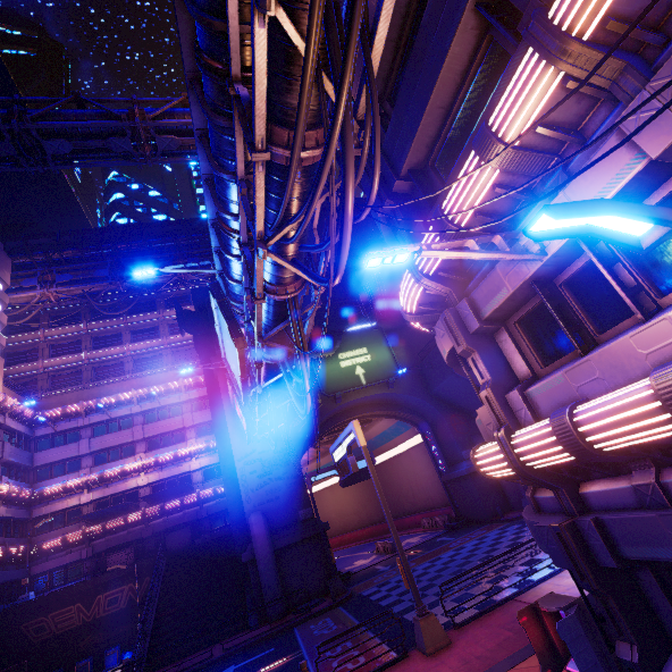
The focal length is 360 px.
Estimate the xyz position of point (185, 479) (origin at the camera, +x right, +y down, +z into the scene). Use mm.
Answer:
(-15732, 14969, 38589)

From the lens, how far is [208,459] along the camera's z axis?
129 feet

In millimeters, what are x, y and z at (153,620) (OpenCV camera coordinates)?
(-11925, 18588, 24426)

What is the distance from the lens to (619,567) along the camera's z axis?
6.09 m

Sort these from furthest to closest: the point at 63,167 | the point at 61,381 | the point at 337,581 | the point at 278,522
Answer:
the point at 61,381 → the point at 278,522 → the point at 337,581 → the point at 63,167

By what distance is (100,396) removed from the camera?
4104 centimetres

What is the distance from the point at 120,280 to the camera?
4838 centimetres

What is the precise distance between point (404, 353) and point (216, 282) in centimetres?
2378

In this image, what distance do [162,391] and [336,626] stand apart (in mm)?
31729

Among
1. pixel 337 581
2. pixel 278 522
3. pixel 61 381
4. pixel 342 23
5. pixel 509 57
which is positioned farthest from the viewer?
pixel 61 381

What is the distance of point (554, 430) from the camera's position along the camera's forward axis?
6055mm

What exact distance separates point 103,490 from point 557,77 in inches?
1760

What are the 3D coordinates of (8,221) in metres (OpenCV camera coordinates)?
(-62.72, -21.99, 69.24)

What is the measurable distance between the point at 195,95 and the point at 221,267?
6134 millimetres

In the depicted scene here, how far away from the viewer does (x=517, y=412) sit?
24.5 feet

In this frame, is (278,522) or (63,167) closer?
(63,167)

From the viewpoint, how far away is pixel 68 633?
27.9m

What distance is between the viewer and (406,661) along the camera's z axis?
11.2 metres

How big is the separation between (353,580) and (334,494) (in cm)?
2637

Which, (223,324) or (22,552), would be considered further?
(22,552)

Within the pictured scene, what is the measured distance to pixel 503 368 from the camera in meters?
8.01

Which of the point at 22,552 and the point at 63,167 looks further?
the point at 22,552

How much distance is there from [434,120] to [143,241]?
2058 inches
